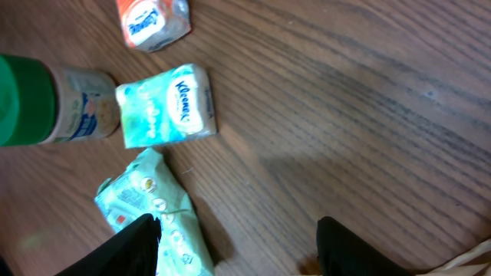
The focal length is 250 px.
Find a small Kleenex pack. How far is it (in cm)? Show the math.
Location: (166, 102)
Opposite edges: (160, 74), (172, 141)
Apparent size = sqrt((172 - 160)^2 + (141 - 74)^2) = 68 px
Actual size: about 5.1 cm
Depth = focal length * actual size / apparent size = 250 * 5.1 / 68 = 18.8 cm
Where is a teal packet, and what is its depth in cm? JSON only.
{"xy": [146, 192], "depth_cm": 19.2}
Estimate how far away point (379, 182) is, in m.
0.159
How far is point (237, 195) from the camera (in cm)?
19.8
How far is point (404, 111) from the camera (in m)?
0.151
